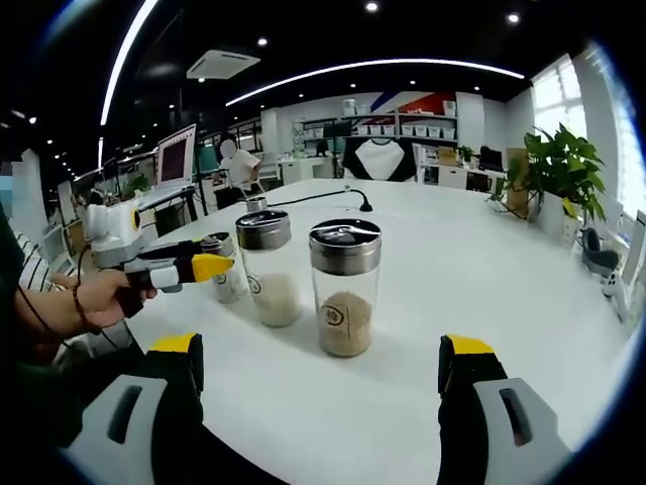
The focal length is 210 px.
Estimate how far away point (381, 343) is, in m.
0.195
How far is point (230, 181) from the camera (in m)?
2.279
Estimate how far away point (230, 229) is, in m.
0.538
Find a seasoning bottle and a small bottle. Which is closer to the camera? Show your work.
Seasoning bottle: at (344, 245), depth: about 13.9 cm
Small bottle: at (229, 283), depth: about 25.8 cm
Depths: 13.9 < 25.8
Closer: seasoning bottle
